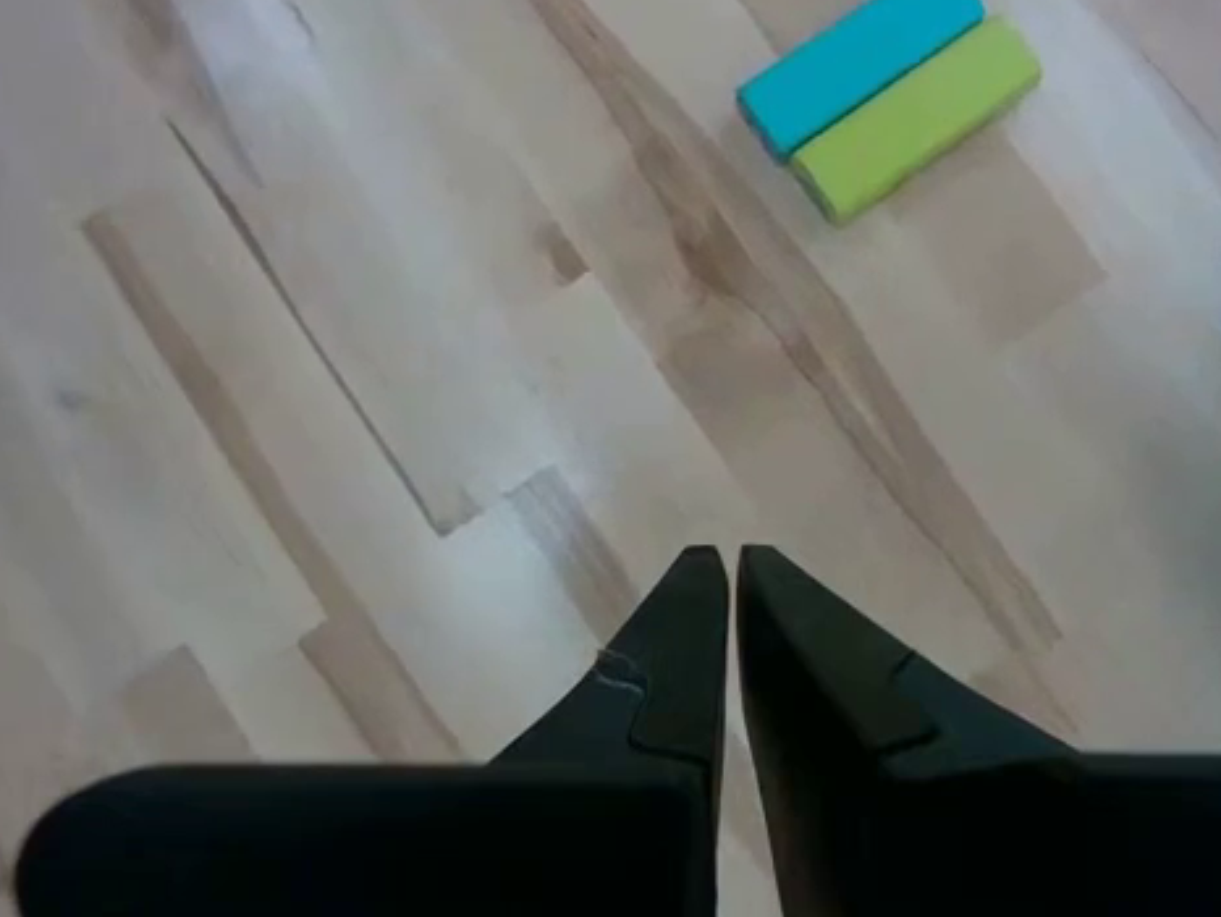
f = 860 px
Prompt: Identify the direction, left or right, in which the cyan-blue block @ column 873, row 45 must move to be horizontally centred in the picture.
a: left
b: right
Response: a

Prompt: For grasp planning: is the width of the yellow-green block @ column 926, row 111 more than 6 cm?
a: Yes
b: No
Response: b

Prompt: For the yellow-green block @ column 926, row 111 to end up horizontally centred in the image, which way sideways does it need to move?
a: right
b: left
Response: b

